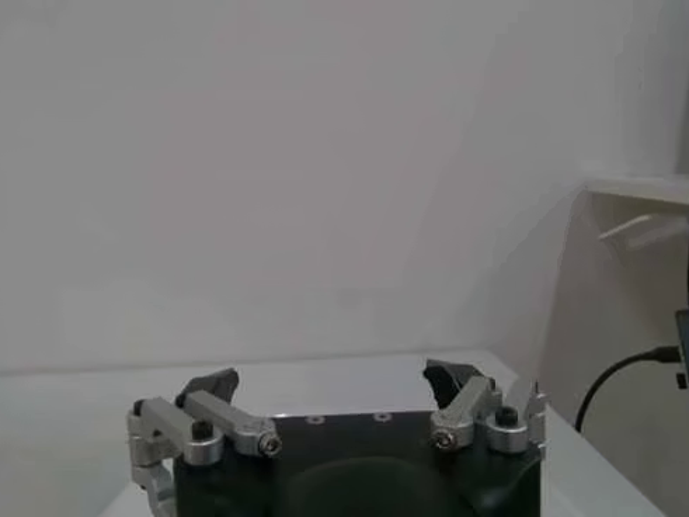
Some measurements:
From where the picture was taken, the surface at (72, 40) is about 46.4 centimeters away.
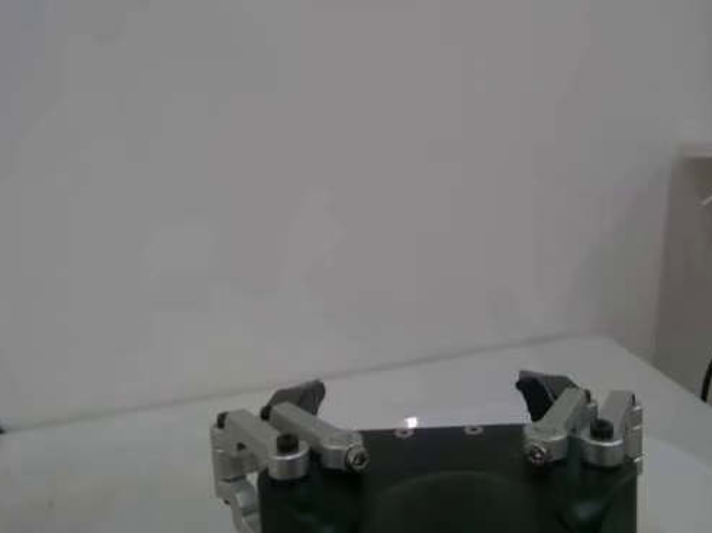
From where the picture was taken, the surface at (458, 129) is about 51.0 centimeters away.
